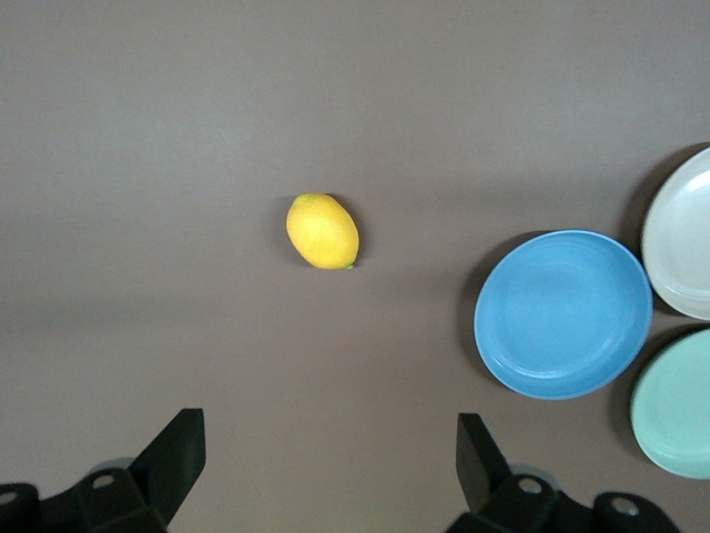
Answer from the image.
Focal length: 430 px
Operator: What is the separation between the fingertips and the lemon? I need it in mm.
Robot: 269 millimetres.
